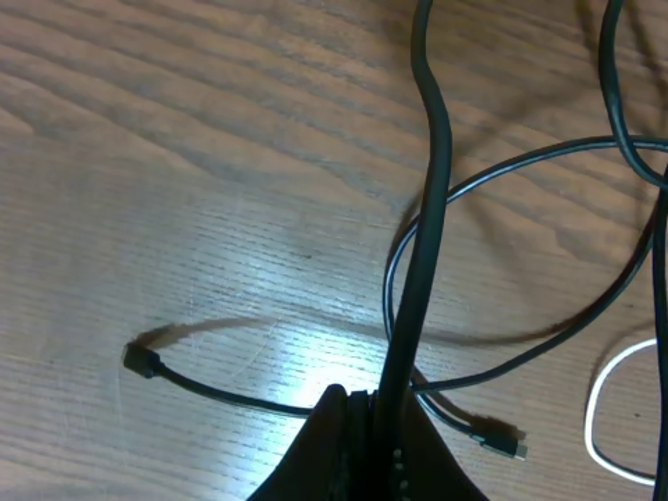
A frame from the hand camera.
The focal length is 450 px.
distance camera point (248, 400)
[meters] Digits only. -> 0.239
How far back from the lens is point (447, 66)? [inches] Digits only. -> 7.5
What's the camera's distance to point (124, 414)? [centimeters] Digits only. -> 24.6
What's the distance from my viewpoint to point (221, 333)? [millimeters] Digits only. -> 229
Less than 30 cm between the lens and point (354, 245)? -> yep
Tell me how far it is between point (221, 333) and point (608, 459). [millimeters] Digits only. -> 218
